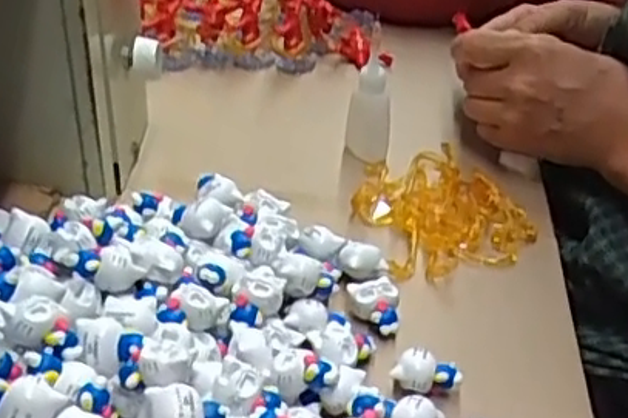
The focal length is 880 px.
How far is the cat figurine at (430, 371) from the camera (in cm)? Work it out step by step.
Edges: (390, 375), (462, 375)
Real size ≈ 3.6 cm
Apparent size = 462 − 390 = 72 px
Depth = focal length × real size ÷ apparent size = 880 × 3.6 ÷ 72 = 44.0 cm
